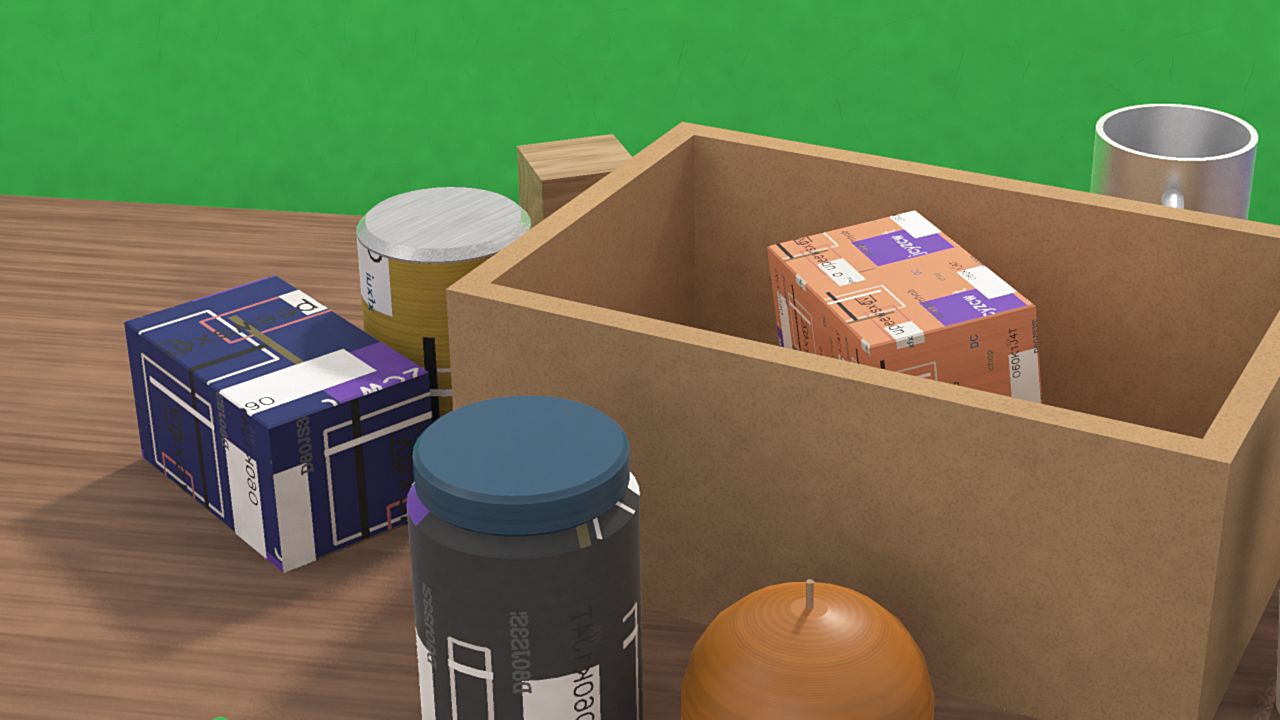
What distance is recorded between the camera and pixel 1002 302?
0.80 metres

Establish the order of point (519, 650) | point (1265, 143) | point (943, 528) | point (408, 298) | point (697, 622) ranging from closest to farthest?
point (519, 650) → point (943, 528) → point (697, 622) → point (408, 298) → point (1265, 143)

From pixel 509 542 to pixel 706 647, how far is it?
0.08 metres

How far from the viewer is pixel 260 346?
89.3cm

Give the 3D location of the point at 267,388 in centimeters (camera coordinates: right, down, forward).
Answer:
(-15.0, 1.1, 86.0)

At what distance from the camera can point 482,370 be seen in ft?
2.71

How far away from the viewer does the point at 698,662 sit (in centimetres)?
70.1

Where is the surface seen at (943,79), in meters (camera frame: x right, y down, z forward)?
(0.190, -0.176, 1.338)

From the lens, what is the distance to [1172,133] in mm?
1042

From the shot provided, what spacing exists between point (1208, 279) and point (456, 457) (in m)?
0.35

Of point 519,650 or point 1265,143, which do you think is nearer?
point 519,650

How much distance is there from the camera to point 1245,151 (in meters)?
0.98

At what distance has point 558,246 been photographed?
86.6 centimetres

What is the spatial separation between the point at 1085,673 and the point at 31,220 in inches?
27.02

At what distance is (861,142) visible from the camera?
1.37 meters

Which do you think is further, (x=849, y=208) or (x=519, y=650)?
(x=849, y=208)

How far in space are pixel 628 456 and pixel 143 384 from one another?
309 millimetres

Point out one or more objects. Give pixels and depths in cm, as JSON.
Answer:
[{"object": "box", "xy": [279, 418], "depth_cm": 83.7}]
